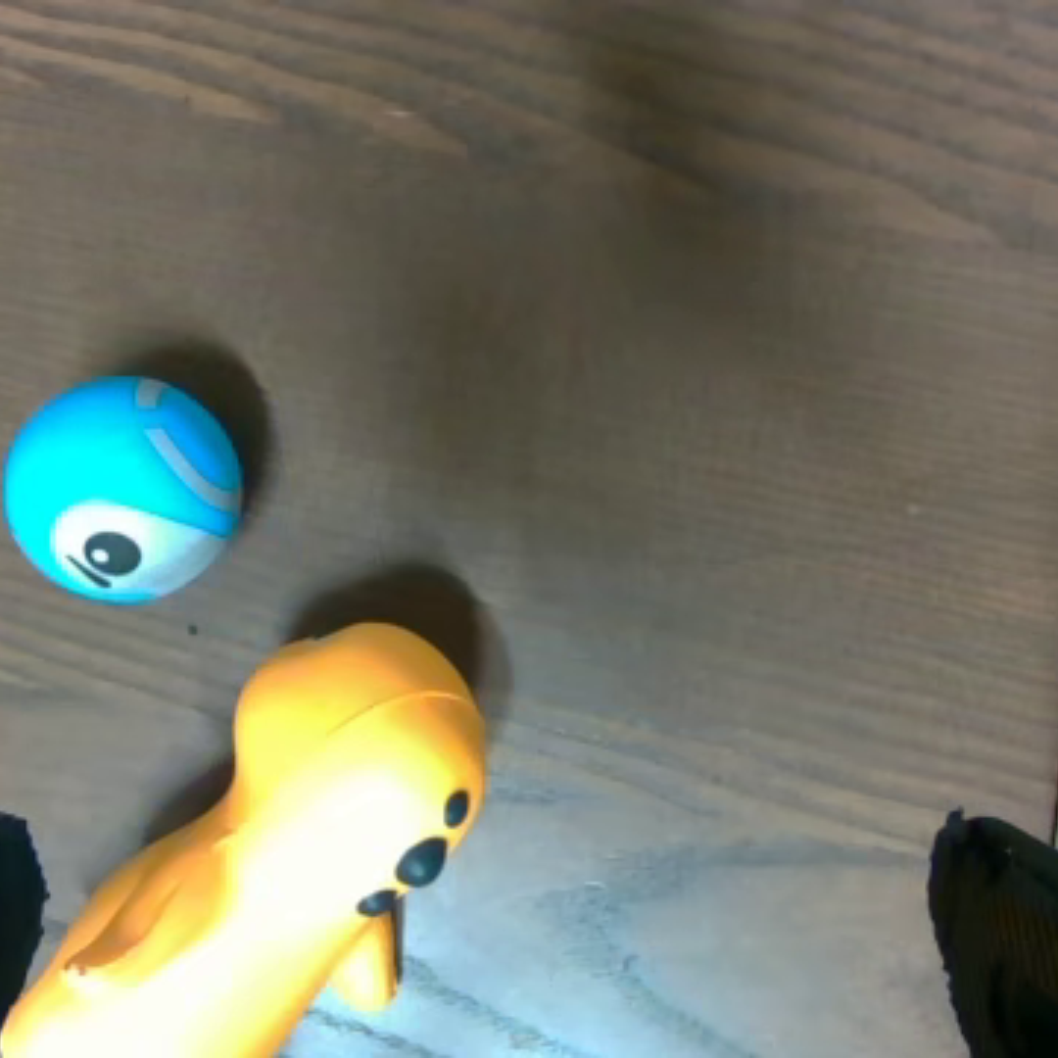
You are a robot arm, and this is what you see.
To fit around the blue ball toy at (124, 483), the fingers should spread 5 centimeters.
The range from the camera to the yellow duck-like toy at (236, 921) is 21 centimeters.
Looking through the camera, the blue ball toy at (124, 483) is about 23 centimeters away.
